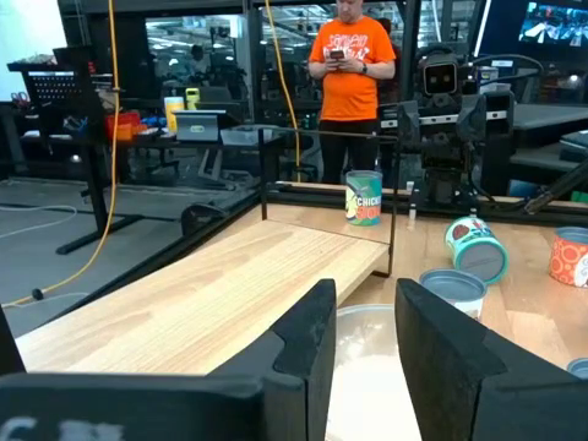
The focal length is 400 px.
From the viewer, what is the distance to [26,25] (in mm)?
3513

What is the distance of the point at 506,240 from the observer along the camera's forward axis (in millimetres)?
602

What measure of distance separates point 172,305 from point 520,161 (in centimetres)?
86.2

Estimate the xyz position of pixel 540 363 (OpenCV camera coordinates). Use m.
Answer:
(0.039, 0.023, 0.059)

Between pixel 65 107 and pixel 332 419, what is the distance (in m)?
2.424

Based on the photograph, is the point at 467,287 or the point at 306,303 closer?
the point at 306,303

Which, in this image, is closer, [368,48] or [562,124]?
[562,124]

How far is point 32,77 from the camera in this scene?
2.218 m

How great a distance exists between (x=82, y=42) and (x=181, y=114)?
223.8cm

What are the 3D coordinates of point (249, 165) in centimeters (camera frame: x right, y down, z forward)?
(-34.1, -42.5, 314.7)

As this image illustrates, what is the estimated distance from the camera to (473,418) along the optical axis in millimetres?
58

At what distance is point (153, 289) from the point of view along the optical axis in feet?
1.338

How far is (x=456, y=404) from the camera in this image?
6.4 centimetres

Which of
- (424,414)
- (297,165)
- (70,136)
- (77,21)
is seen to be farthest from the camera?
(77,21)

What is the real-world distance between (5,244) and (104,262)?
0.905 meters

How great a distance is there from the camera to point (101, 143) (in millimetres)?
2259

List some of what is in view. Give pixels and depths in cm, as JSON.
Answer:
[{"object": "orange shirt", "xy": [349, 91], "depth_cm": 221.8}]

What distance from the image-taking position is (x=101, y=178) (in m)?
2.762
